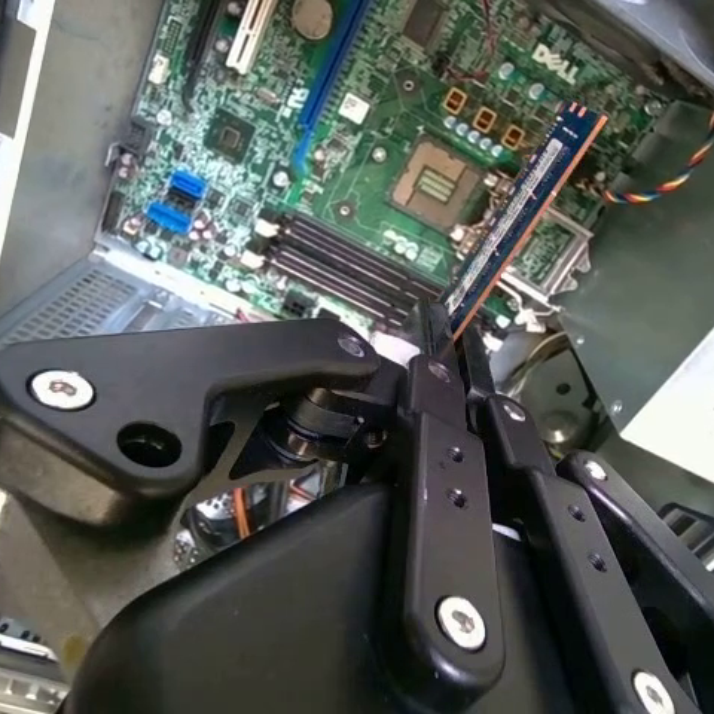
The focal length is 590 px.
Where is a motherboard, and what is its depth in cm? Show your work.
Location: (320, 155)
Endpoints: (113, 165), (625, 165)
Size in the image = 625 - 113 = 512 px
True size ≈ 28.3 cm
Depth = focal length × true size / size in the image = 590 × 28.3 / 512 = 32.6 cm
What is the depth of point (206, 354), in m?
0.09
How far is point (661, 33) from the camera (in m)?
0.17
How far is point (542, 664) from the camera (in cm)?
7.0
